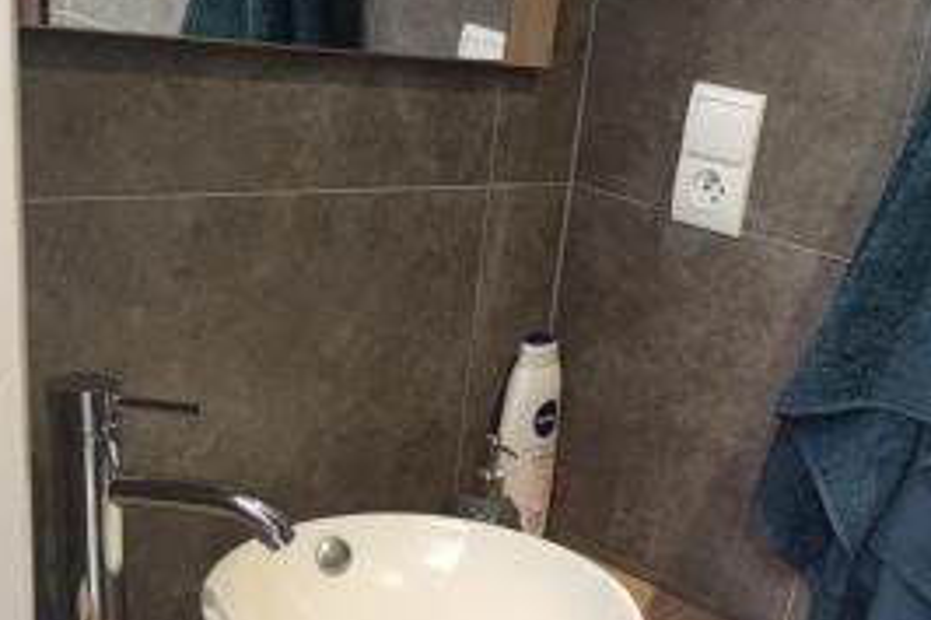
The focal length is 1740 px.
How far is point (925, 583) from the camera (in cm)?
146.0
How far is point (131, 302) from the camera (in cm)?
136.5
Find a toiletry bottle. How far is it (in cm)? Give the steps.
Position in the image: (533, 429)
Edge pixels: (526, 530), (537, 334)
Span in the image = sqrt((537 - 526)**2 + (530 - 334)**2) = 196 px
Actual span ~ 19.4 cm
Distance = focal length * actual span / span in the image = 1740 * 19.4 / 196 = 172.2 cm
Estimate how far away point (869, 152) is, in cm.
150.2
